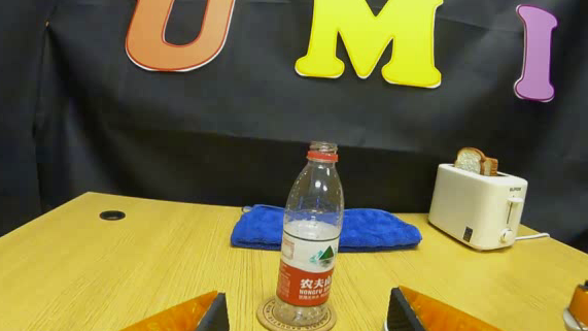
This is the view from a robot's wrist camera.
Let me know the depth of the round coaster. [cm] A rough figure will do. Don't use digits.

Thirty-one centimetres.

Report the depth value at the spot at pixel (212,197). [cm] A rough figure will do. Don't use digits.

Seventy-two centimetres.

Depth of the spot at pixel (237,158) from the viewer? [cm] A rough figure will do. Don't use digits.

Seventy centimetres.

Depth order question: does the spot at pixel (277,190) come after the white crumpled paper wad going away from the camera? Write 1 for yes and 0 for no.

White crumpled paper wad not found.

